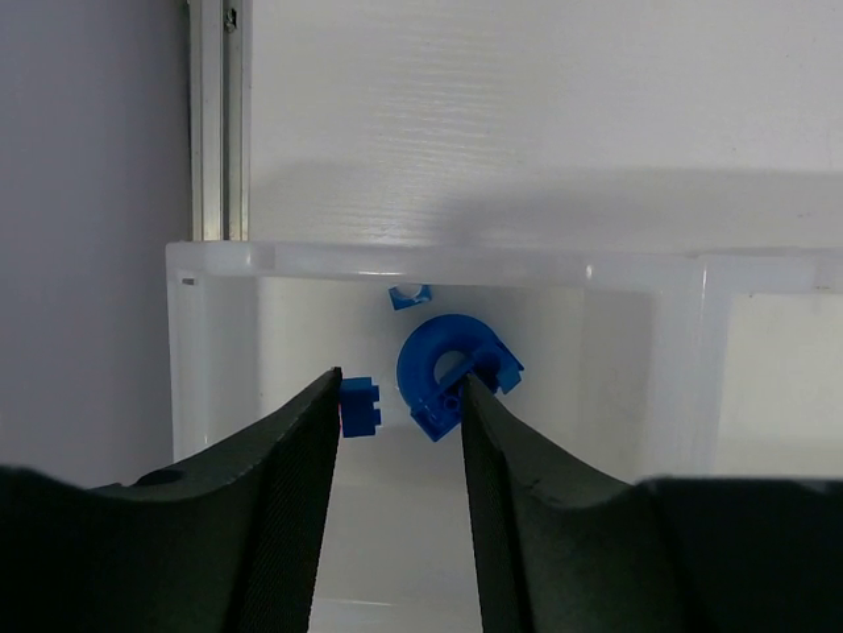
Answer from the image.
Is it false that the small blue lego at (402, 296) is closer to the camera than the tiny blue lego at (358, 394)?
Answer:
Yes
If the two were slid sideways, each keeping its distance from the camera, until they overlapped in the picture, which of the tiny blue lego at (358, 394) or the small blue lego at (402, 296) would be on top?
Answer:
The tiny blue lego
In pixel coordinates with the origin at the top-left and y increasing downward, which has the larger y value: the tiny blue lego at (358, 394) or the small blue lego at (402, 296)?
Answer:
The tiny blue lego
